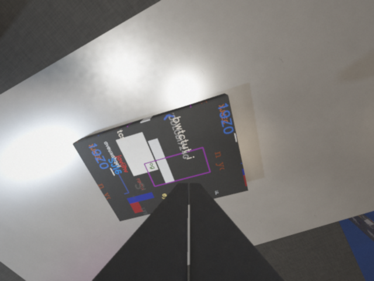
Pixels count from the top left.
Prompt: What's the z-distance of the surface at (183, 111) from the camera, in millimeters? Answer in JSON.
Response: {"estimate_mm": 173}

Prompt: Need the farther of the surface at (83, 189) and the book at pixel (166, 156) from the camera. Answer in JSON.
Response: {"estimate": "surface at (83, 189)"}

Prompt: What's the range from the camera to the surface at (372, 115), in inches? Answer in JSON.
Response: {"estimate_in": 7.6}

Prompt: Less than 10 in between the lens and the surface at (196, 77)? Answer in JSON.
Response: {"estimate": true}

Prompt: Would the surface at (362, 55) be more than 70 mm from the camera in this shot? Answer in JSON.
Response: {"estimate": true}

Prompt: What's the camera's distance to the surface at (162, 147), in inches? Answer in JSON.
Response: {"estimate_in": 7.4}

